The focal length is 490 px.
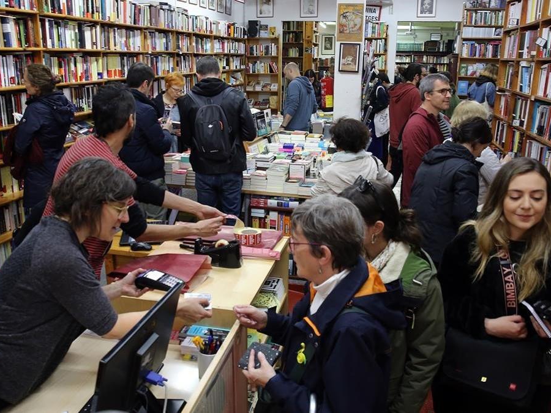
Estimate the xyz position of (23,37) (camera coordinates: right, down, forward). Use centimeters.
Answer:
(-236, -158, 458)

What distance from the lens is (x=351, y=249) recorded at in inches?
56.3

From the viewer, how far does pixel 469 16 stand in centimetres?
1023

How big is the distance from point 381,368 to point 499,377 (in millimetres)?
609

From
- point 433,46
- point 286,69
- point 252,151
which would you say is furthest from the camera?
point 433,46

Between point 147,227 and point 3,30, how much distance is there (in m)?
3.01

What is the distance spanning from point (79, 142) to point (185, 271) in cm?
86

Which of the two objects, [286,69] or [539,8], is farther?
[286,69]

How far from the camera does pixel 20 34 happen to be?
4553 millimetres

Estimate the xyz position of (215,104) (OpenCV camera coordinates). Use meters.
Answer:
(-0.49, -0.84, 4.04)

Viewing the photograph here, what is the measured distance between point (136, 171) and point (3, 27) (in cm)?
185

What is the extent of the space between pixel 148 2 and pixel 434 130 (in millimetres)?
5343

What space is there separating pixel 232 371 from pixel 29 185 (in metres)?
3.02

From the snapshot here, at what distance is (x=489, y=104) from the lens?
7070 millimetres

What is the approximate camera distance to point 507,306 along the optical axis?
1765 mm

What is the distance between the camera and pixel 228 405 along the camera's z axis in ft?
5.98

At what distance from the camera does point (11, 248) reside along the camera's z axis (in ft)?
14.8

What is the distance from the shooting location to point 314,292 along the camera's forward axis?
156 centimetres

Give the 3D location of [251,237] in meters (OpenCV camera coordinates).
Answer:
(-0.14, 0.17, 2.75)

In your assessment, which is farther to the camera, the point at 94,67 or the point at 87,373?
the point at 94,67

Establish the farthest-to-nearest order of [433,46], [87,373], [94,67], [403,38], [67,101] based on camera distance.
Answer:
1. [403,38]
2. [433,46]
3. [94,67]
4. [67,101]
5. [87,373]

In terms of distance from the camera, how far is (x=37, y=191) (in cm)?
407

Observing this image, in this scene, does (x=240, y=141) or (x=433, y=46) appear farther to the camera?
(x=433, y=46)
